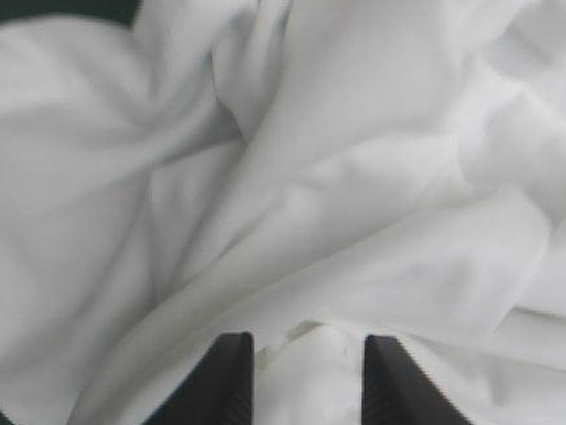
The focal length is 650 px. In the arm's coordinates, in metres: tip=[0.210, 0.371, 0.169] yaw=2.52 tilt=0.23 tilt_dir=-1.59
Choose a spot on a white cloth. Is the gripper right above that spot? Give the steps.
White cloth: at (436, 137)
Going straight down, the gripper lands at: (326, 308)
Error right in the picture ≈ 0.027 m
Error up in the picture ≈ 0.044 m
Picture right, in the arm's axes = (cos(yaw), sin(yaw)) = (cos(2.52), sin(2.52)) = (-0.813, 0.582)
Picture up, in the arm's axes = (-sin(yaw), cos(yaw)) = (-0.582, -0.813)
Move = error right * picture right + error up * picture up = 0.027 * (-0.813, 0.582) + 0.044 * (-0.582, -0.813) = (-0.048, -0.020) m
Goal = tip + move = (0.210, 0.371) + (-0.048, -0.020) = (0.162, 0.351) m
Length of the move = sqrt((-0.048)^2 + (-0.020)^2) = 0.052 m
Lined up (within 0.02 m)? 0.052 >= 0.02, so no
